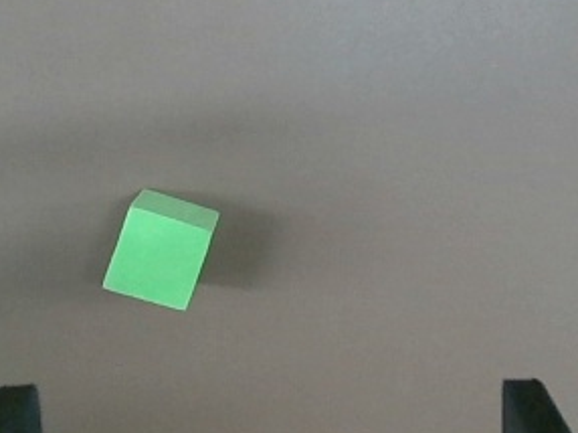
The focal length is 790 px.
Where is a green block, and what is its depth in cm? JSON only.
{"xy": [166, 233], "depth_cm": 53.2}
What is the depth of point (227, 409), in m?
0.60
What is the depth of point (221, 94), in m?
0.58
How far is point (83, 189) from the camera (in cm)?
58.6
